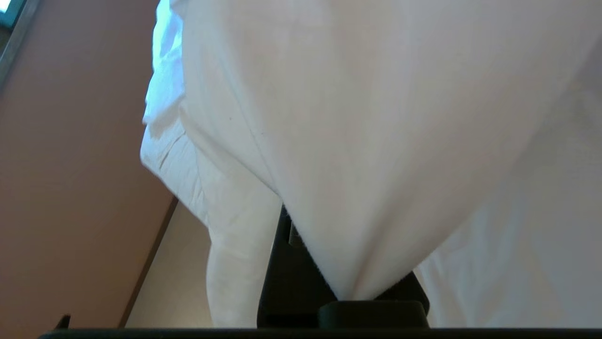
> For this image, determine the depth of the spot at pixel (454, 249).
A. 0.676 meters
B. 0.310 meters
B
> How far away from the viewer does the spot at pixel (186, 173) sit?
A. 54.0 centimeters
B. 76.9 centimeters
B
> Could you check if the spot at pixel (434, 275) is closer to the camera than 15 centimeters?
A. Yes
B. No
B
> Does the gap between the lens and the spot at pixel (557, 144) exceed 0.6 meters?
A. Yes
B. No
B
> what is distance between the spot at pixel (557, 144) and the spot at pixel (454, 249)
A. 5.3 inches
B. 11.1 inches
A
